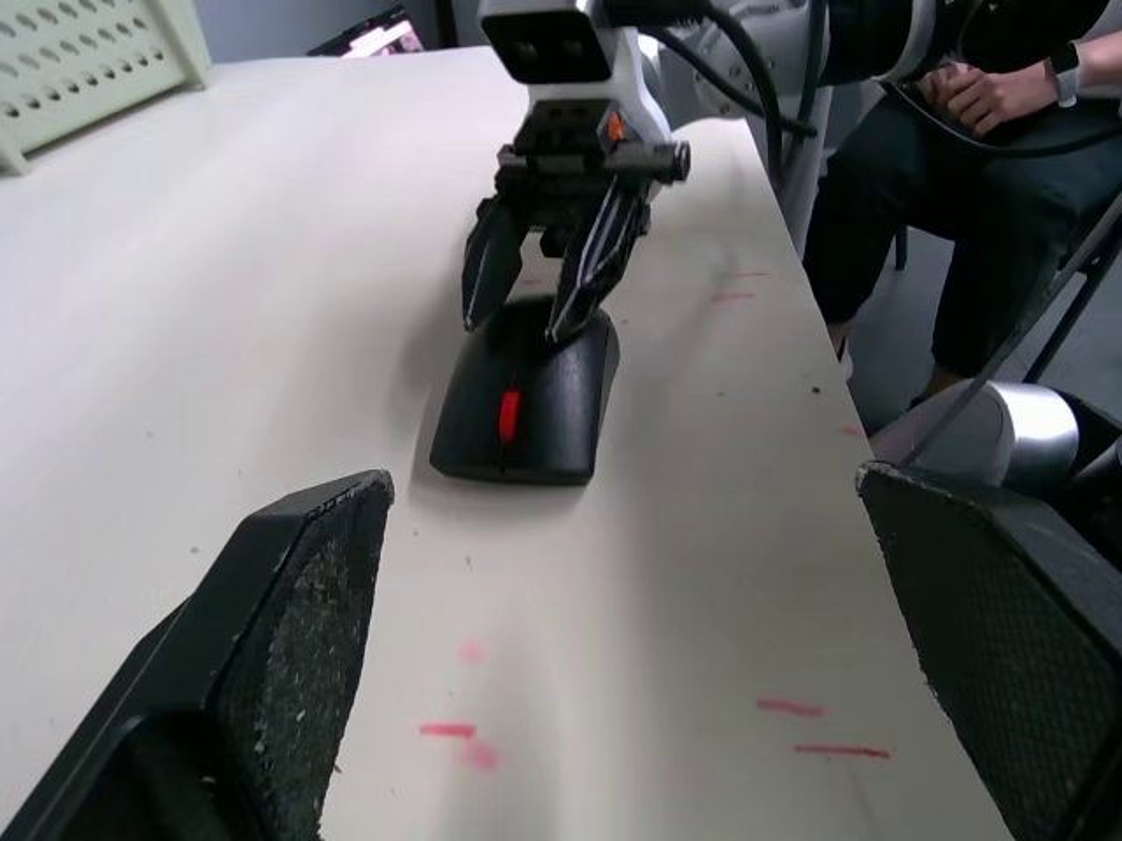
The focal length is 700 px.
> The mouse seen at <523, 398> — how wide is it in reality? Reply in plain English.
The width across the mouse seen at <523, 398> works out to 0.058m.
